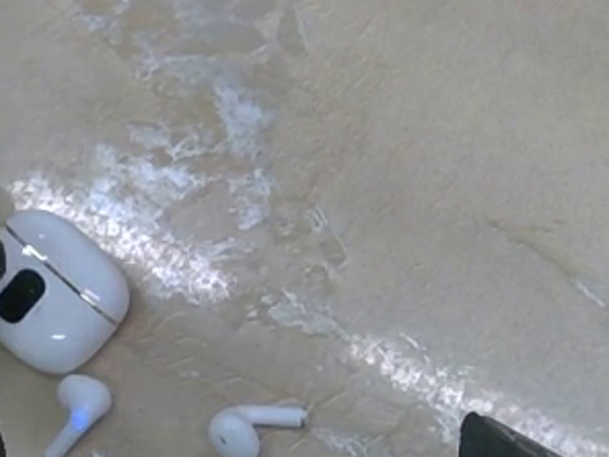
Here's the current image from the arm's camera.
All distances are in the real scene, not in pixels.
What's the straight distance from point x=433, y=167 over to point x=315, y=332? about 6.8 cm
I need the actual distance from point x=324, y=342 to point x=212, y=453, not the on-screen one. about 5.1 cm
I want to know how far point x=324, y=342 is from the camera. about 26.5 cm
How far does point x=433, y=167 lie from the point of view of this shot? about 28.1 cm
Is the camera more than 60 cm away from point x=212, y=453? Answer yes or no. no
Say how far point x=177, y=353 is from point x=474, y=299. about 9.9 cm
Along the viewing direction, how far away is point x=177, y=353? about 26.8 cm
